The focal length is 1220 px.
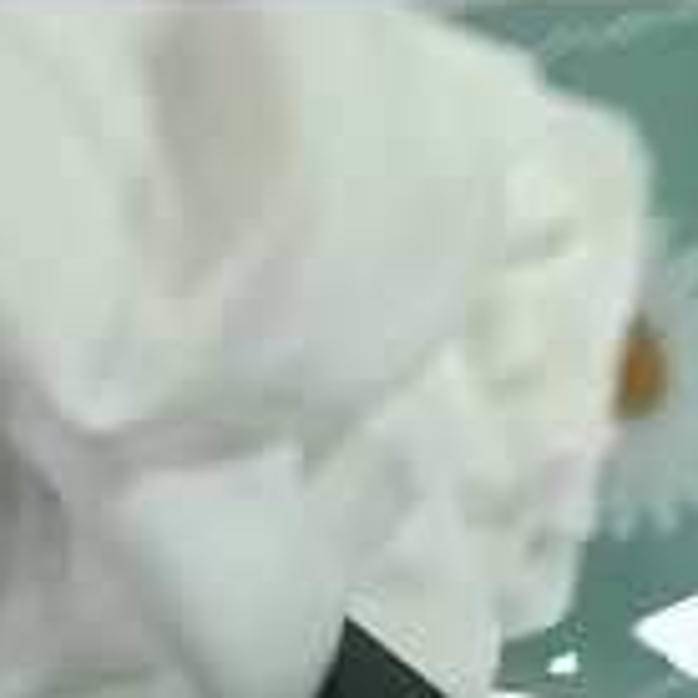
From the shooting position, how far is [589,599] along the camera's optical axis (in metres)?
0.405

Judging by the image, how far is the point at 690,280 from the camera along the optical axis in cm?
44.9

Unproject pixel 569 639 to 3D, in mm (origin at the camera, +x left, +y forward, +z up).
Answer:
(-72, 400, -96)

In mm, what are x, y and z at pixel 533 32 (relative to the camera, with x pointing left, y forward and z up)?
(-61, 419, 105)

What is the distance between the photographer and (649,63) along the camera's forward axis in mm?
450

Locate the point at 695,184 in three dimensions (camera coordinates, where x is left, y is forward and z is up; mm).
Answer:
(-125, 456, 59)

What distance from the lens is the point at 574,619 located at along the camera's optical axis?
1.316ft

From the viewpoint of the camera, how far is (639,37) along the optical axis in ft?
1.467

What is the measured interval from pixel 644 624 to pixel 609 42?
202 mm

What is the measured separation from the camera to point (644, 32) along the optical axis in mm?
448

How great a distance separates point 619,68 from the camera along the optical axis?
44.2 cm

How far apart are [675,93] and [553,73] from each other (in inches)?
2.27

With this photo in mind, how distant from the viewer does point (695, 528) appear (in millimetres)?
434

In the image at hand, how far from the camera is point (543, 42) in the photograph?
0.421 meters
